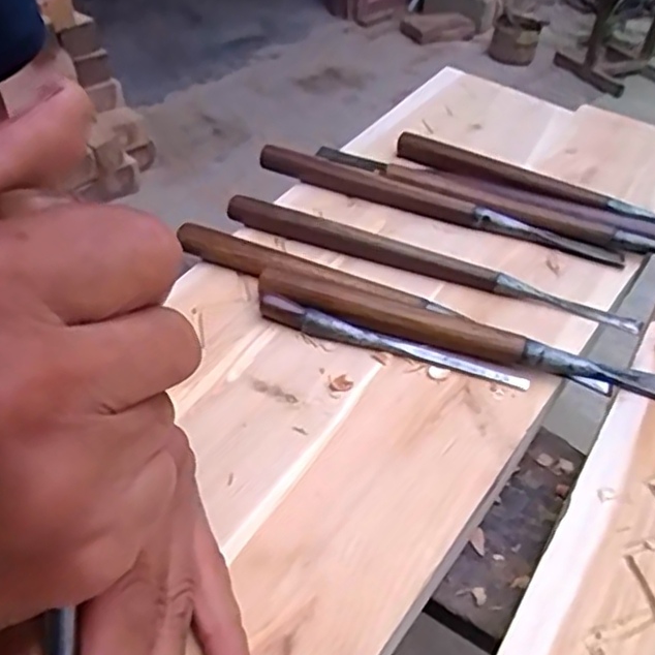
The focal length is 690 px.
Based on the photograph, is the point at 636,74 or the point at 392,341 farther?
the point at 636,74

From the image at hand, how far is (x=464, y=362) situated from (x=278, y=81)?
2034mm

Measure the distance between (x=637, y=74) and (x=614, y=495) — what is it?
7.737 ft

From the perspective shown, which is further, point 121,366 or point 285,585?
point 285,585

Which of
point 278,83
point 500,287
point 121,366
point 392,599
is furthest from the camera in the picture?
point 278,83

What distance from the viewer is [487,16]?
2.567 metres

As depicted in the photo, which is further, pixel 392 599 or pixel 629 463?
pixel 629 463

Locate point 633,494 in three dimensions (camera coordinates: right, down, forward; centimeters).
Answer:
(13.6, 7.4, 29.7)

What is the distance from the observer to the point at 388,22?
2.615m

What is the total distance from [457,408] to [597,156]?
0.323 m

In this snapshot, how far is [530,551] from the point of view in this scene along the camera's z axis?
349 mm

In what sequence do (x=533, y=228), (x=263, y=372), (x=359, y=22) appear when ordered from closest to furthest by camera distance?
(x=263, y=372) → (x=533, y=228) → (x=359, y=22)

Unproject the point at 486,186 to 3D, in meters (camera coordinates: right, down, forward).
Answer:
(0.111, -0.097, 0.486)

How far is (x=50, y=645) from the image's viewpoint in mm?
181

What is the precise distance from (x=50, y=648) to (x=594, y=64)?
8.032 ft

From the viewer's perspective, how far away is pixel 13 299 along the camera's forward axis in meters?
0.144

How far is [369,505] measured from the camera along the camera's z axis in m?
0.294

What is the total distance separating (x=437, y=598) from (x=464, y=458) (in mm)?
73

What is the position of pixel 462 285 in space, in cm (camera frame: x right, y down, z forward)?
(8.2, -2.5, 41.9)

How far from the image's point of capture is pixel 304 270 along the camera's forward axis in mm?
390

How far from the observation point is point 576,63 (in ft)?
7.630

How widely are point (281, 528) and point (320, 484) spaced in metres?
0.029

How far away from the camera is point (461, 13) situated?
2615 millimetres
